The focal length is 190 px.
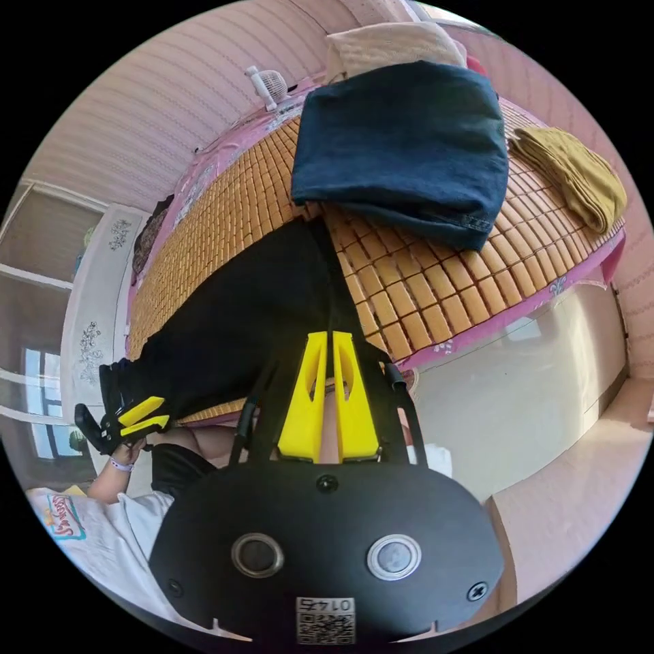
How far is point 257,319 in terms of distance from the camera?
0.288 metres

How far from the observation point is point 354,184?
0.584ft

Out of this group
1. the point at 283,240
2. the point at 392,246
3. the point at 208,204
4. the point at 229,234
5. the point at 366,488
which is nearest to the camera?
the point at 366,488

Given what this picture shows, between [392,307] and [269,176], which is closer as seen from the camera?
[392,307]

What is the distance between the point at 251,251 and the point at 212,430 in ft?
2.293

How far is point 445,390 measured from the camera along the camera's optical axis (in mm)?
596

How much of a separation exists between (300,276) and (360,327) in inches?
4.44

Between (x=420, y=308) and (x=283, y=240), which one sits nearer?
(x=420, y=308)

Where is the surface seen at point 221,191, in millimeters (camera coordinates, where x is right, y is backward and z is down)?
(-356, -471, -469)

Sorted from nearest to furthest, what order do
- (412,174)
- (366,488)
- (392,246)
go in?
(366,488) < (412,174) < (392,246)

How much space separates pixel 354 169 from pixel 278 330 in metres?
0.236

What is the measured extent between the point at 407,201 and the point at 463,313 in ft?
0.429

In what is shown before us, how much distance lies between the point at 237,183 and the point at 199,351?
49.1 cm

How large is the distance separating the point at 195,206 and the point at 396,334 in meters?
0.904

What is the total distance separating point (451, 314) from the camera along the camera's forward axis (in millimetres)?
180

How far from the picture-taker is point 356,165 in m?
0.182

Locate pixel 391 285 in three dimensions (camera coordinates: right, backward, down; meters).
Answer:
(0.073, -0.212, -0.055)

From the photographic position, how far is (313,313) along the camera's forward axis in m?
0.245

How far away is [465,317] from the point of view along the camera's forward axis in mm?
173

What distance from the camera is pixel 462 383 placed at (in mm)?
571

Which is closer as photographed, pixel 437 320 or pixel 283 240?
pixel 437 320

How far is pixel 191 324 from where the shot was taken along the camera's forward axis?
37.1 cm

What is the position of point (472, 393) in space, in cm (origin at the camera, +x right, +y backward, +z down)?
(51.6, -55.0, 21.8)
